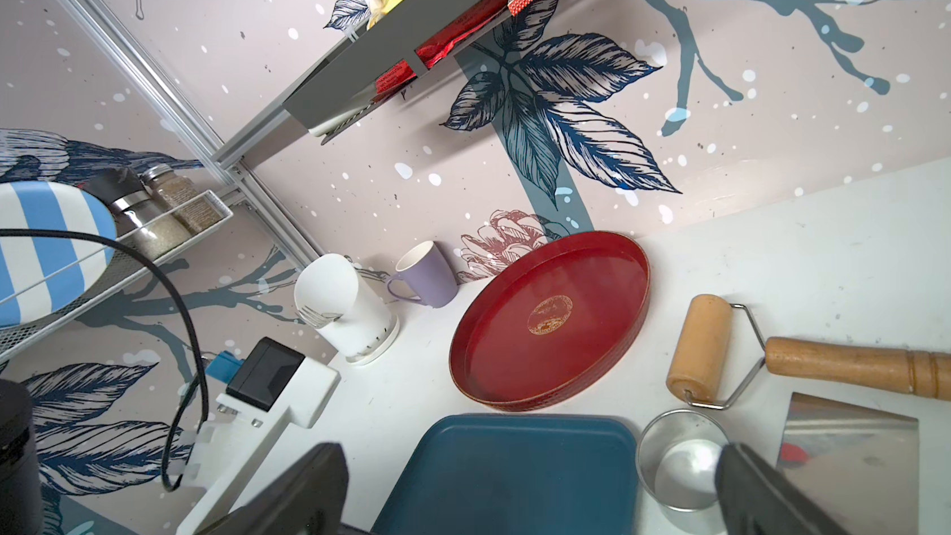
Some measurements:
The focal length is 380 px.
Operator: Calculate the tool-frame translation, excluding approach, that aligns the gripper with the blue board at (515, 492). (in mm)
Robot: left 16 millimeters, down 258 millimeters
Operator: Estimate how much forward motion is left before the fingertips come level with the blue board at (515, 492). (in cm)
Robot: about 15.5 centimeters
